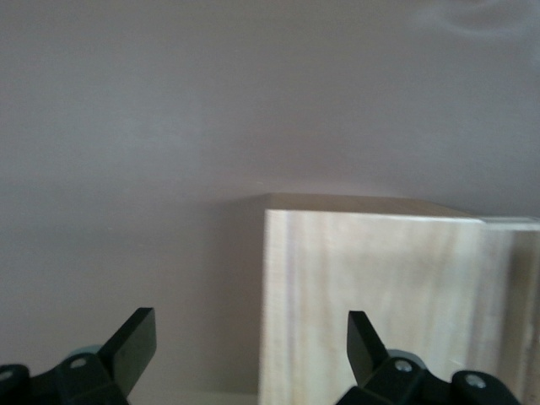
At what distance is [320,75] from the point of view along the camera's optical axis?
57.6 centimetres

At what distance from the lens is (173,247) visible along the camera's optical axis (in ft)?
2.047

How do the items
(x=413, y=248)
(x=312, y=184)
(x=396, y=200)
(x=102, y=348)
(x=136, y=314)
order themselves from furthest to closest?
(x=312, y=184) > (x=396, y=200) > (x=413, y=248) > (x=136, y=314) > (x=102, y=348)

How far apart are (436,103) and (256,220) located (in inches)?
15.12

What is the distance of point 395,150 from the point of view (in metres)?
0.585

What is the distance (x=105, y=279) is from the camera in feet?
2.091

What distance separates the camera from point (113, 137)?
60.4 centimetres

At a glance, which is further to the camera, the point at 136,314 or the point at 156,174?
the point at 156,174

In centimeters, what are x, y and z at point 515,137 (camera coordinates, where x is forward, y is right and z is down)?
(57.4, 43.1, -12.1)

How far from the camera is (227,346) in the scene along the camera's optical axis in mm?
643

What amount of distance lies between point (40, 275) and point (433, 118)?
0.802 metres

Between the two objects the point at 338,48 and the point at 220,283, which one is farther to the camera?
the point at 220,283

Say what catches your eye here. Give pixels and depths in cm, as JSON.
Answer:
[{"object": "box", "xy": [380, 295], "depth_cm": 40.1}]

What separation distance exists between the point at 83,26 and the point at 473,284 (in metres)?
0.745

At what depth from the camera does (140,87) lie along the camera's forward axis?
0.591 m

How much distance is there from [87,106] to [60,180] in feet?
0.489

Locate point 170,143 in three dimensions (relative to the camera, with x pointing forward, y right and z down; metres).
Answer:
(0.600, -0.189, -0.116)

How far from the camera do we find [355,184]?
0.594m
